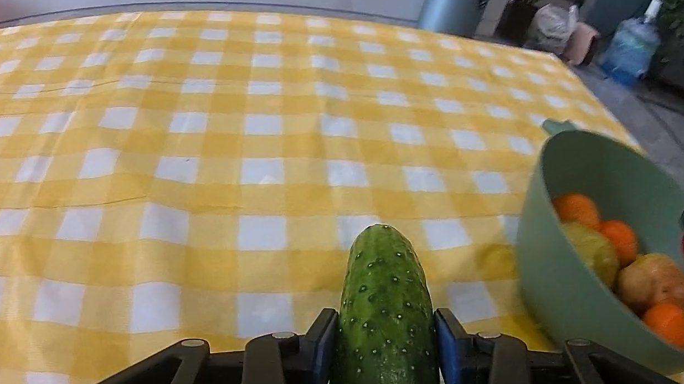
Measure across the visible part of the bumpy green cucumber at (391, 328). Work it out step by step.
Actual size ≈ 3.0 cm
Edges: (337, 327), (434, 329)
Size in the image = √((434 - 337)² + (329 - 327)²) = 97 px
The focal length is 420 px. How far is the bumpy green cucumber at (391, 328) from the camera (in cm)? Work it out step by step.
Distance from the camera = focal length · actual size / size in the image = 420 · 3.0 / 97 = 13.0 cm
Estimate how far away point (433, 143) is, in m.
0.356
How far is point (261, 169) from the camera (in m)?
0.278
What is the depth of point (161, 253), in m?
0.210
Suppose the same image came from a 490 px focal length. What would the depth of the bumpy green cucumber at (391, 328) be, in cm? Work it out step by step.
Distance from the camera = focal length · actual size / size in the image = 490 · 3.0 / 97 = 15.2 cm
